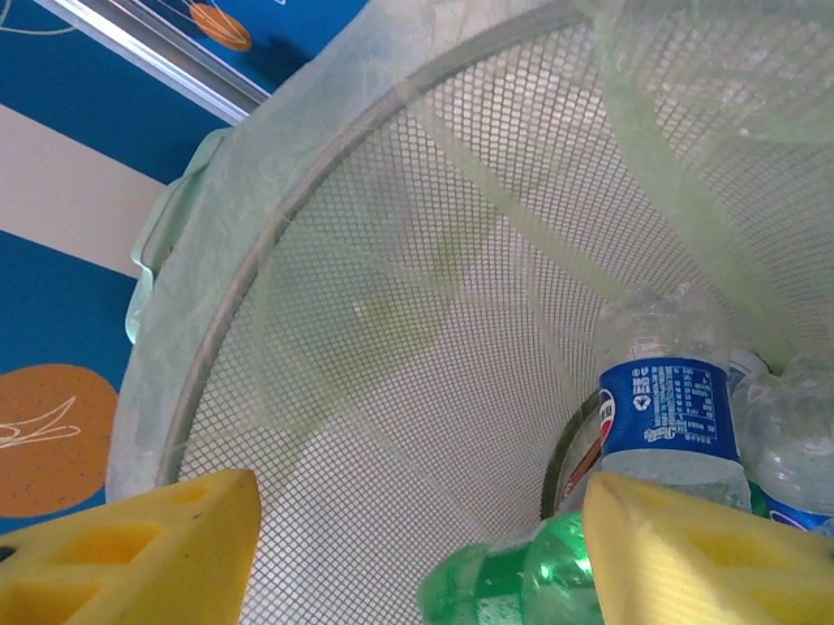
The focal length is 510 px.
Input: Tell me the end-effector-frame translation to the green bottle at 521,593. Measure in cm. A rough figure will do. Just the number. Use signs: + is left and down and forward.
Output: (-4, +9, +4)
Input: sideways move needed to align with the blue-labelled bottle at 665,418, in cm? A rough figure will do. Just the number. Count left as positive.
Output: -10
Input: The blue-labelled bottle at 665,418 — how far ahead of the fingertips along the approach axis, in cm? A rough figure will do. Just the number.
Output: 10
